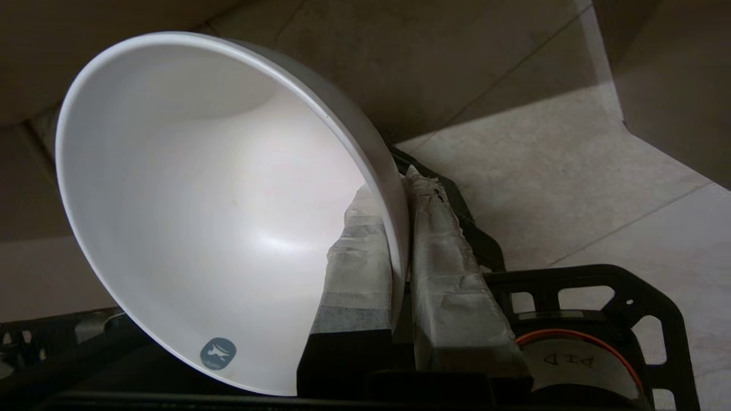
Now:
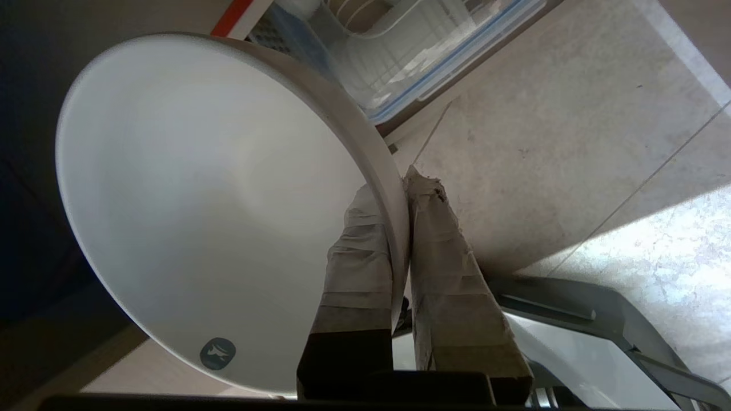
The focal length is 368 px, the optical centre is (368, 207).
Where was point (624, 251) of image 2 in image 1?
[470, 146]
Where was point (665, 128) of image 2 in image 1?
[531, 23]
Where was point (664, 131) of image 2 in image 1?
[530, 26]
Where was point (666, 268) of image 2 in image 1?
[500, 169]
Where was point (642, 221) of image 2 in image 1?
[491, 117]
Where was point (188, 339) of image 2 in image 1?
moved
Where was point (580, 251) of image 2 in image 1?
[434, 140]
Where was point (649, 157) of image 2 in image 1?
[511, 51]
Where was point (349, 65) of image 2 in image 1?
out of view
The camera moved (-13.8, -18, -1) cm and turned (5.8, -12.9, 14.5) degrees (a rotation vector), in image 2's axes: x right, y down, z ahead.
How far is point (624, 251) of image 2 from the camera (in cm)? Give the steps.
In image 1: (470, 146)
Lens distortion: small
Without the rotation = (470, 146) rotated by (-5.8, 12.9, -14.5) degrees = (548, 144)
Parallax in y = 144 - 251 = -107 px
Pixels from centre = 144 - 207 = -63 px
Depth = (focal length * move down - pixels from centre * move ahead) / parallax = (368 * (-18) - (-63) * (-1)) / (-107) = (-6624 - 63) / (-107) = -6687 / (-107) = 62.5 cm
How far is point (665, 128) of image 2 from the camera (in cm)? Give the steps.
In image 1: (531, 23)
Lens distortion: small
Without the rotation = (531, 23) rotated by (-5.8, 12.9, -14.5) degrees = (576, 2)
Parallax in y = 2 - 128 = -126 px
Pixels from centre = 2 - 207 = -205 px
Depth = (focal length * move down - pixels from centre * move ahead) / parallax = (368 * (-18) - (-205) * (-1)) / (-126) = (-6624 - 205) / (-126) = -6829 / (-126) = 54.2 cm
